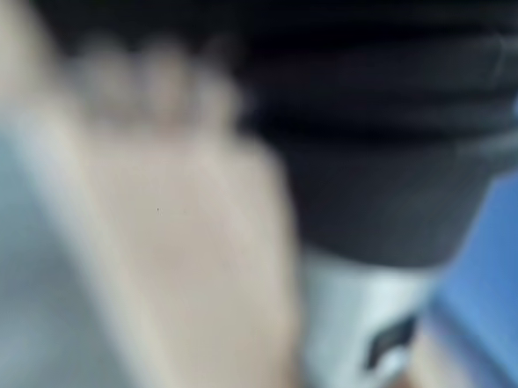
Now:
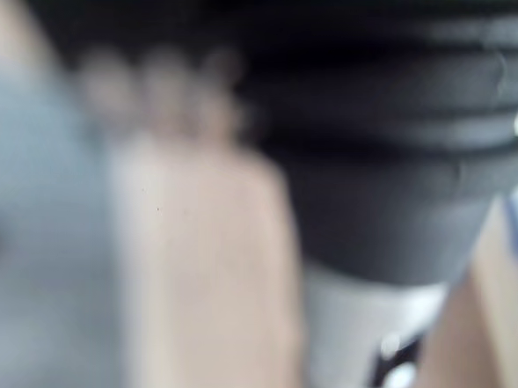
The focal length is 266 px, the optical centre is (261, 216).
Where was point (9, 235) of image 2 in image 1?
out of view
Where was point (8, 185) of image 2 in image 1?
out of view
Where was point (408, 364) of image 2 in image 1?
on the gripper
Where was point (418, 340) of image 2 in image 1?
on the gripper
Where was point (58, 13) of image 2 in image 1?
on the gripper
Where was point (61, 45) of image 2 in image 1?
on the gripper
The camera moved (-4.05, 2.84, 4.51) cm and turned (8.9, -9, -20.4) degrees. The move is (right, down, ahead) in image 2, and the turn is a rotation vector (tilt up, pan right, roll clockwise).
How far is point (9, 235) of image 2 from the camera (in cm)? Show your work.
Same point in image 1: out of view, so can't triangulate
Depth ≈ 32.1 cm
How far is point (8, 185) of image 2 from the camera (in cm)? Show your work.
Same point in image 1: out of view, so can't triangulate
Depth ≈ 32.9 cm
